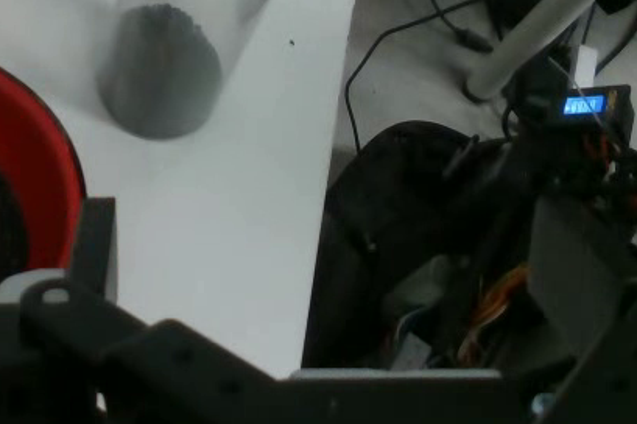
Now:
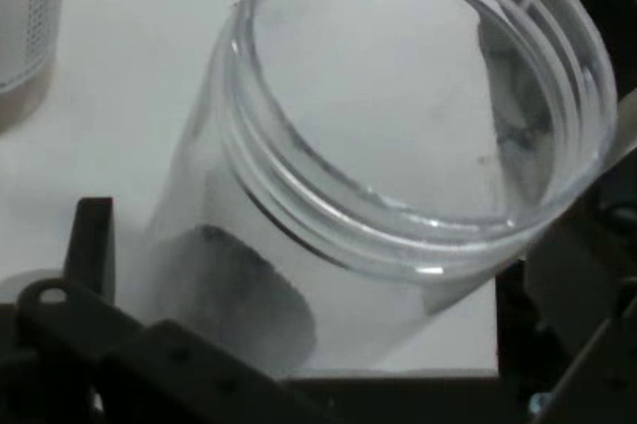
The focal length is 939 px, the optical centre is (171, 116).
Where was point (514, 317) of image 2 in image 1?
[427, 165]
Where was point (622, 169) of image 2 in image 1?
[544, 66]
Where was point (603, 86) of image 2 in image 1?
out of view
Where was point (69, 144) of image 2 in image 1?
out of view
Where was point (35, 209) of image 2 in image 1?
out of view
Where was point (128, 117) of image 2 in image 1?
out of view
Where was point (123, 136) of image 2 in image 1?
out of view
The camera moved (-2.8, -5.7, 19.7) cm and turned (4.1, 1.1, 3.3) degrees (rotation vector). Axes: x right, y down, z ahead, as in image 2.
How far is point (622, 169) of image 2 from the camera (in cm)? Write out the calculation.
Match in image 1: (544, 66)
Lens distortion: small
With the camera's turn undone = (544, 66) rotated by (-4.1, -1.1, -3.3) degrees = (521, 113)
Disparity in x = 521 - 622 = -101 px
Pixels from centre = 521 - 171 = 350 px
Depth = (focal length * move right - pixels from centre * move ahead) / disparity = (939 * (-2.8) - 350 * 19.7) / (-101) = (-2629.2 - 6895) / (-101) = -9524.2 / (-101) = 94.3 cm
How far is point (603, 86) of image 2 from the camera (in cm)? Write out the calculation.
Match in image 1: out of view, so can't triangulate
Depth by eye: about 15.6 cm
